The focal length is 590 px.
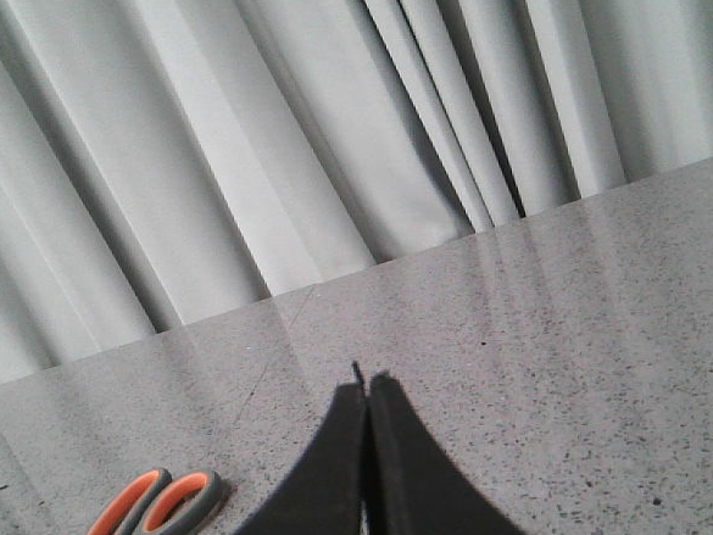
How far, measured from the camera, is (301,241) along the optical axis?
671mm

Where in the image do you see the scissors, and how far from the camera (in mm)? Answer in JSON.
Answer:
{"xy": [150, 514], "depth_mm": 333}

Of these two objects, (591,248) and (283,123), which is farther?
(283,123)

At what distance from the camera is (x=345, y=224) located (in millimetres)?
674

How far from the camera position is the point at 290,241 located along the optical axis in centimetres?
67.5

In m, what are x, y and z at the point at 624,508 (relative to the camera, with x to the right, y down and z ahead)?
(0.102, 0.092, 0.227)

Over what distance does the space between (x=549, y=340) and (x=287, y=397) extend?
0.615 feet

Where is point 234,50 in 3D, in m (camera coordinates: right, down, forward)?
(-0.124, -0.222, 0.616)

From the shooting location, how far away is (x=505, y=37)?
23.34 inches

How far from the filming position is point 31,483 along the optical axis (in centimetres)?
46.0

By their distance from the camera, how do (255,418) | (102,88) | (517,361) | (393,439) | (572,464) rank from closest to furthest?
1. (393,439)
2. (572,464)
3. (517,361)
4. (255,418)
5. (102,88)

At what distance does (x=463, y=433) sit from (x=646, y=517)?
0.342ft

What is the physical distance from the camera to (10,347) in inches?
30.44

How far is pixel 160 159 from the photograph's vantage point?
0.677 metres

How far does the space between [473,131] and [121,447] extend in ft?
1.431

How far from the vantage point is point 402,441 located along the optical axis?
0.088 metres

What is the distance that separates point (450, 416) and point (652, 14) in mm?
465

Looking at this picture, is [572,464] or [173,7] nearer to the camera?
[572,464]
